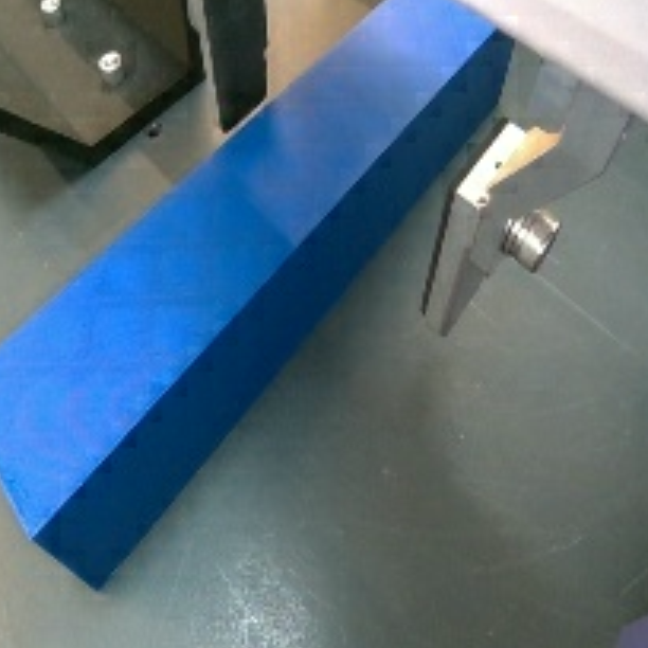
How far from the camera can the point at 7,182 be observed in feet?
0.61

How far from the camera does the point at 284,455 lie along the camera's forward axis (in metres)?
0.14

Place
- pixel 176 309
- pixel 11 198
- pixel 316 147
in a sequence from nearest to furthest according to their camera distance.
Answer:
pixel 176 309, pixel 316 147, pixel 11 198

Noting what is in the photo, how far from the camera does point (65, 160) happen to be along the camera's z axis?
19.2cm

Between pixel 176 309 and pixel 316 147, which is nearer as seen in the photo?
pixel 176 309

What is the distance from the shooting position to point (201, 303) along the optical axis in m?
0.12

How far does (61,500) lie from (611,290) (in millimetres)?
169

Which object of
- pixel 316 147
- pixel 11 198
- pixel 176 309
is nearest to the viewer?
pixel 176 309

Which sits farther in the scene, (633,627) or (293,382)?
(293,382)

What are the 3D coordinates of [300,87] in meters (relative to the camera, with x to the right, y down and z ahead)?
(-0.008, -0.056, 0.154)

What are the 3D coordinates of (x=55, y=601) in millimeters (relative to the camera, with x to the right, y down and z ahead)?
(-69, 54, 126)

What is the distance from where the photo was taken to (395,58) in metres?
0.16

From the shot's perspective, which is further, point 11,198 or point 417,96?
point 11,198

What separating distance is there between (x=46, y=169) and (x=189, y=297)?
11.1 centimetres

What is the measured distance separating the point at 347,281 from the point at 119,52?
13.5cm

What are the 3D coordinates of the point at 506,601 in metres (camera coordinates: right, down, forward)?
(0.046, 0.053, 0.129)

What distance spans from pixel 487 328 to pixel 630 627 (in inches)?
2.73

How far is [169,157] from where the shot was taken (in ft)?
0.64

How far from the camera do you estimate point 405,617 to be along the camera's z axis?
127 millimetres

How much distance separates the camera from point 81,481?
0.10m

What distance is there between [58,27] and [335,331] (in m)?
0.17

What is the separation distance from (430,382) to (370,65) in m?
0.08

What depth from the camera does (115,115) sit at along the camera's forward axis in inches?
7.66
